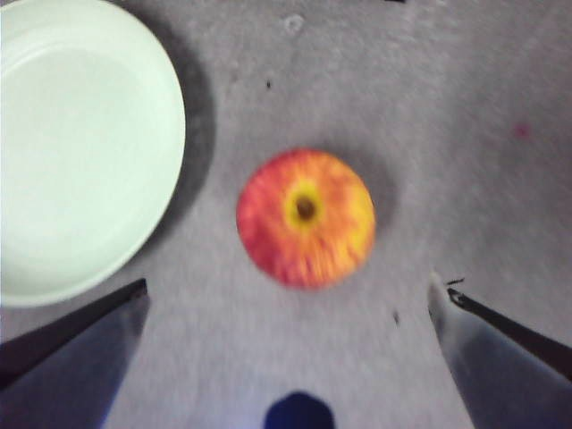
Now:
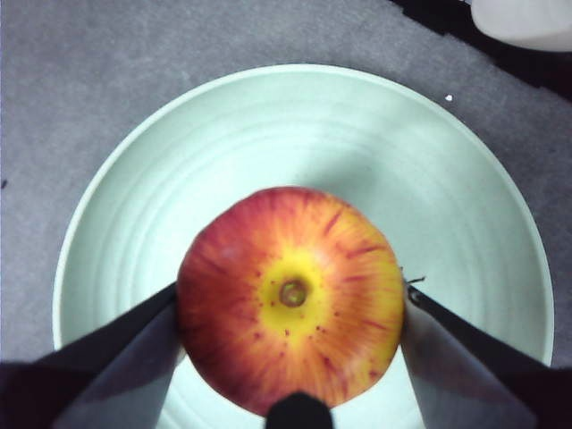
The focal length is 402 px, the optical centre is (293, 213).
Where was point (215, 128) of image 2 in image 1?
out of view
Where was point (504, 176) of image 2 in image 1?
[140, 26]
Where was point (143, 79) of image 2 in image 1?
out of view
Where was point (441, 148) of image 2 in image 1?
[108, 27]
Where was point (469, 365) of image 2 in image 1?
on the gripper
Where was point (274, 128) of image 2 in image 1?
[19, 58]
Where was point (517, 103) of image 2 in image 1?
out of view
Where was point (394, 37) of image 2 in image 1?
out of view
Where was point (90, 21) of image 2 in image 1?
out of view
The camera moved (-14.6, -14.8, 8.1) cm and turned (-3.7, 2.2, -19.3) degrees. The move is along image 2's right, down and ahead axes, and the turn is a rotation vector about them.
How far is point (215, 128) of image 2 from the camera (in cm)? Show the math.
In image 1: out of view, so can't triangulate
Estimated depth ~ 18.4 cm
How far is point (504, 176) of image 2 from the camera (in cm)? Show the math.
In image 1: (140, 26)
Lens distortion: small
Corrected for the turn = (140, 26) rotated by (3.7, -2.2, 19.3) degrees = (195, -54)
Shift in x = 195 - 504 = -309 px
Pixels from centre = 195 - 293 = -98 px
Depth = (focal length * move right - pixels from centre * move ahead) / shift = (402 * (-14.6) - (-98) * 8.1) / (-309) = (-5869.2 - (-793.8)) / (-309) = -5075.4 / (-309) = 16.4 cm
